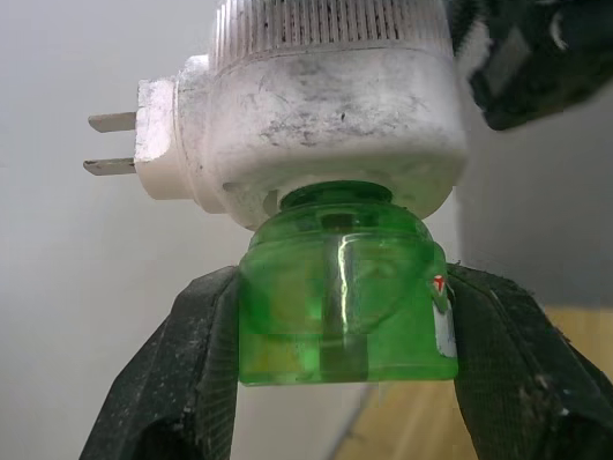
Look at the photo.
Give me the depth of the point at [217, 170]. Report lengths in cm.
9.4cm.

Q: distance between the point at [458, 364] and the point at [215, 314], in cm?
4.6cm.

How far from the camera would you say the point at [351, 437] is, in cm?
40.7cm.

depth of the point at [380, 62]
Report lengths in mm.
80mm.

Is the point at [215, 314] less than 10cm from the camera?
Yes.

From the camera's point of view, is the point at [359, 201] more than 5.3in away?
No.

